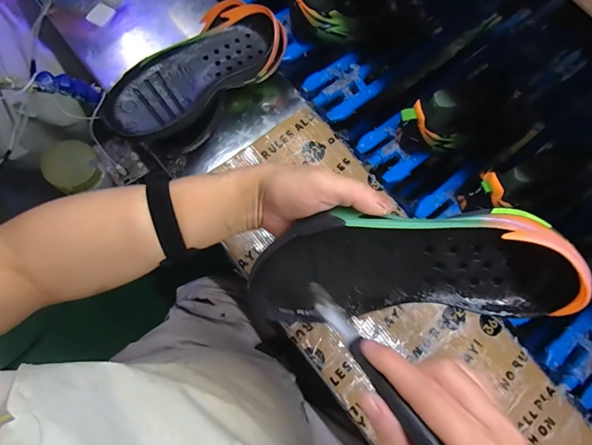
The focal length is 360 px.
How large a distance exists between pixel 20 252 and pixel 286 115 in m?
0.383

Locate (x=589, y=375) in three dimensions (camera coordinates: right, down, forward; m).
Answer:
(0.423, 0.220, 0.523)

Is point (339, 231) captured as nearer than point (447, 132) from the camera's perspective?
Yes

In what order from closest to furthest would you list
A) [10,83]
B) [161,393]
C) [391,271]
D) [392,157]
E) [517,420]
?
[161,393] < [391,271] < [10,83] < [517,420] < [392,157]

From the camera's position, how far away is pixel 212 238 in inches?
13.28

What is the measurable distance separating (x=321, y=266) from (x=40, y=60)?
2.064 feet

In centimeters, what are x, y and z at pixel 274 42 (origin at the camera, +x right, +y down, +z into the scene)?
(-2.8, -23.6, 47.8)

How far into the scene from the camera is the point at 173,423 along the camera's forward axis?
267 millimetres

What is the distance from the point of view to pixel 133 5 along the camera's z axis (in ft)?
1.997

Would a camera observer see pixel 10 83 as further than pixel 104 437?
Yes

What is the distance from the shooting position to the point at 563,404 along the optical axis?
473mm

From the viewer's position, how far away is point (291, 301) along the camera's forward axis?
13.51 inches

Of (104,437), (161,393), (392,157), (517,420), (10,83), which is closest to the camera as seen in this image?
(104,437)

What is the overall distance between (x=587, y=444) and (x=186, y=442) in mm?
506

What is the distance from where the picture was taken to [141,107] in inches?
18.09

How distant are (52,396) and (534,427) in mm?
538

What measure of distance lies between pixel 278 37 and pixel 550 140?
1.590ft

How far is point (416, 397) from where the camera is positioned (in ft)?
0.695

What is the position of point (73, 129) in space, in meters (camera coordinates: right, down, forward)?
(-0.463, -0.193, 0.757)

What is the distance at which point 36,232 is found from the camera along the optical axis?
30.5 cm

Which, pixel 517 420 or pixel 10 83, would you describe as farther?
pixel 517 420

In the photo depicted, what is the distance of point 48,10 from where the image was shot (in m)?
0.579

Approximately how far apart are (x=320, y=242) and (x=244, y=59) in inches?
12.11
